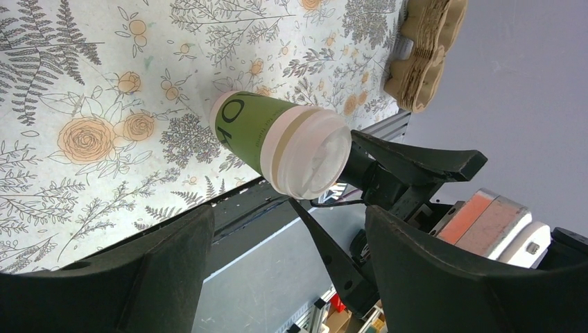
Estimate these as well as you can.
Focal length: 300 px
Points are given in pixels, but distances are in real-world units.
The distance from point [452, 239] to point [182, 112] is 26cm.
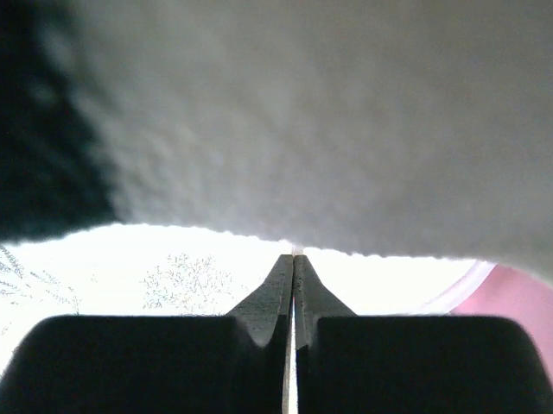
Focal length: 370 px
The distance from point [197, 295] to point [111, 299] is 5cm.
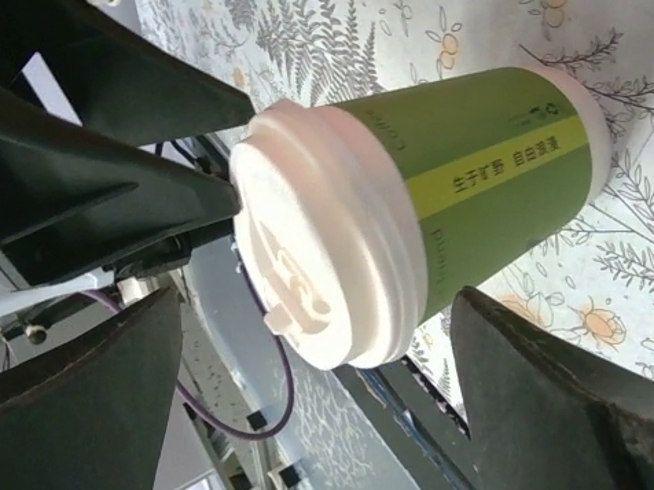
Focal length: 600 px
The distance from point [449, 227] to point [491, 456] is 7cm.
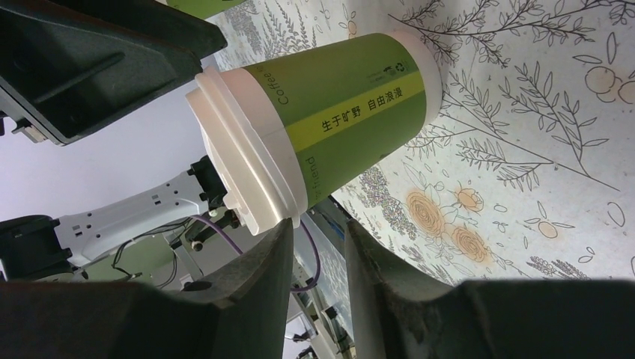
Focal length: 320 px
The distance from point [260, 120] to point [257, 16] is 29cm.
